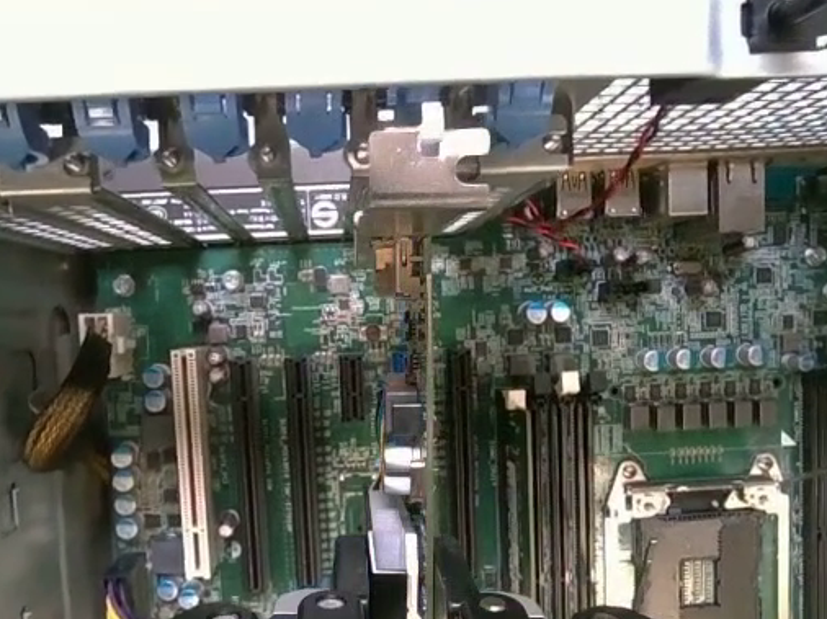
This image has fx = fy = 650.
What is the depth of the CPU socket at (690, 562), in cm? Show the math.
Real size ≈ 7.7 cm
Endpoints: (602, 562), (790, 562)
Apparent size = 790 − 602 = 188 px
Depth = focal length × real size / apparent size = 650 × 7.7 / 188 = 26.6 cm
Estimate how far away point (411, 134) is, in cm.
13.1
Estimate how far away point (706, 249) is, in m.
0.249
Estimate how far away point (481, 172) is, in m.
0.137
